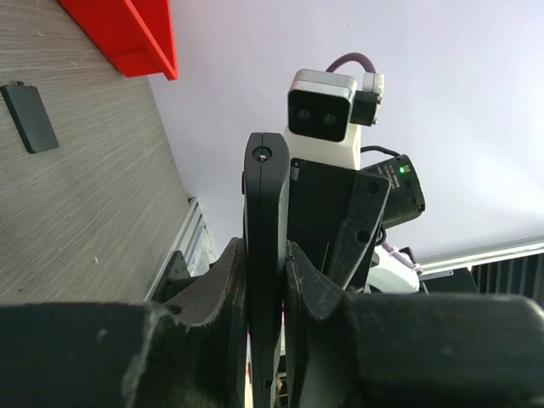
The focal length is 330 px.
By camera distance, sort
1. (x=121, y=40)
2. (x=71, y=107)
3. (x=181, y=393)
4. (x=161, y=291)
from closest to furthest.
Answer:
(x=181, y=393) → (x=71, y=107) → (x=121, y=40) → (x=161, y=291)

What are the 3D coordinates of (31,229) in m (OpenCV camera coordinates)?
(-0.197, 0.019, 0.268)

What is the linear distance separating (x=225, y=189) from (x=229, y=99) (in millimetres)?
196

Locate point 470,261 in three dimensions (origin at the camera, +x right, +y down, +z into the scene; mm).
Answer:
(500, 141, 836)

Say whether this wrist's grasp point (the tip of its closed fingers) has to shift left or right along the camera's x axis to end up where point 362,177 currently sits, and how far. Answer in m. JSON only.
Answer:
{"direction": "right", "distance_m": 0.061}

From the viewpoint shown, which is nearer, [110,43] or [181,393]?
[181,393]

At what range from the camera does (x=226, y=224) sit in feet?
2.61

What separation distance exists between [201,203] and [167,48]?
0.35m

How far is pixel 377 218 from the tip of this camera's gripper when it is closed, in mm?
91

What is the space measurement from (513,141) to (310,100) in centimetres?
72.8

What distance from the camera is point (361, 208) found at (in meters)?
0.21

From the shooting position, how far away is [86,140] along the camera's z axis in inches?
14.57

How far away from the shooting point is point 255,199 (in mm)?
98

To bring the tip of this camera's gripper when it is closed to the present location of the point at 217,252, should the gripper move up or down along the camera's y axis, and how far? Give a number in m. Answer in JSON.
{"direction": "down", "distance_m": 0.098}

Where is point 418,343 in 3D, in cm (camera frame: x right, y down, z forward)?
(1.4, 1.3, 3.2)

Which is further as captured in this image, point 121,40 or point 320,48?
point 320,48

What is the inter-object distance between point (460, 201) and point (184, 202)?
634 millimetres

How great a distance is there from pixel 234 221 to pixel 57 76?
1.643 feet

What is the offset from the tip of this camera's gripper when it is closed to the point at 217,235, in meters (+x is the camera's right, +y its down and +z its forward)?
(-0.131, 0.054, 0.658)

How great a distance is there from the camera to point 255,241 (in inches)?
4.09

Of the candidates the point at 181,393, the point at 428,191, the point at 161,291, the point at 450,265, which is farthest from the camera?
the point at 450,265

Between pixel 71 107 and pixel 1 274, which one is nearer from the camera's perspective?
pixel 1 274

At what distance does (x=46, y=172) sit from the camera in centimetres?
29.8

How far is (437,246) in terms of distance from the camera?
2.755 ft

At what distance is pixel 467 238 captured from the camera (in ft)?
2.73

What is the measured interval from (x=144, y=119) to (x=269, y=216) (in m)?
0.52

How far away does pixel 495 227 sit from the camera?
32.30 inches
